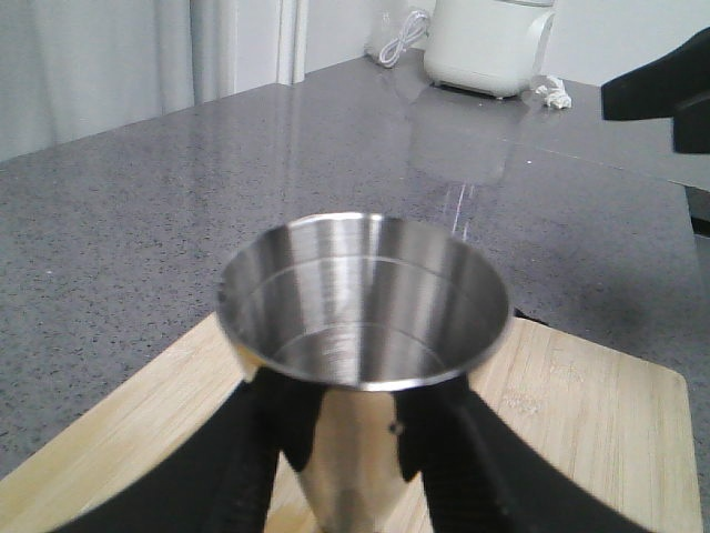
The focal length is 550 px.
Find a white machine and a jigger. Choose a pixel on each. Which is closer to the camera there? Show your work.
White machine: at (486, 44), depth ≈ 97.6 cm
Jigger: at (351, 311), depth ≈ 11.4 cm
Comparison: 11.4 < 97.6
Answer: jigger
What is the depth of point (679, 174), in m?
0.768
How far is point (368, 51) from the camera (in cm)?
119.0
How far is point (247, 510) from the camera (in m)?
0.084
